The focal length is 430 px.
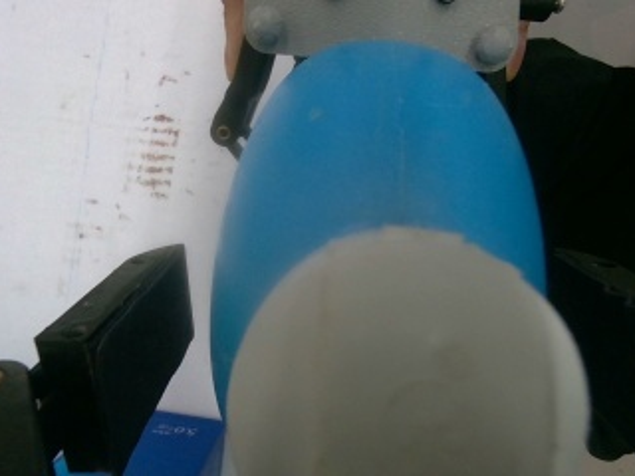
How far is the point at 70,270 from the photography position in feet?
1.244

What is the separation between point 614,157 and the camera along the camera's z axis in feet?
1.378

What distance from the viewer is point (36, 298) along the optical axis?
1.249ft

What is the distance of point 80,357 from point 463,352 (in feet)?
0.230

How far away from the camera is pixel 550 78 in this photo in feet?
1.471

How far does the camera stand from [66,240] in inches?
14.90

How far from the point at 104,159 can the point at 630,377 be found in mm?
394

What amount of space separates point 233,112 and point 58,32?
32.8cm

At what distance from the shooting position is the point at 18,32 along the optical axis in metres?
0.373

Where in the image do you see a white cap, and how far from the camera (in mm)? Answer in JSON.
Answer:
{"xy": [405, 357], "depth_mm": 46}

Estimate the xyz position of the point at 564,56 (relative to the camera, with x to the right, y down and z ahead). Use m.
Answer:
(0.270, -0.199, 0.466)

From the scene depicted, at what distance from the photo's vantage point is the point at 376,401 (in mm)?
46

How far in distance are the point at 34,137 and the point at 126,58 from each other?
4.19 inches

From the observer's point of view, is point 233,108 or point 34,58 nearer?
point 233,108

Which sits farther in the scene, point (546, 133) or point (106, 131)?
point (546, 133)

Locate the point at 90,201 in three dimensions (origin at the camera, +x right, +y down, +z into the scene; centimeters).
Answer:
(-19.9, -3.2, 37.7)

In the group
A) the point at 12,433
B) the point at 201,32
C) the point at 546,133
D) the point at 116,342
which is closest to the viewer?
the point at 12,433

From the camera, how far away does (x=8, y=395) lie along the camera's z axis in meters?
0.074
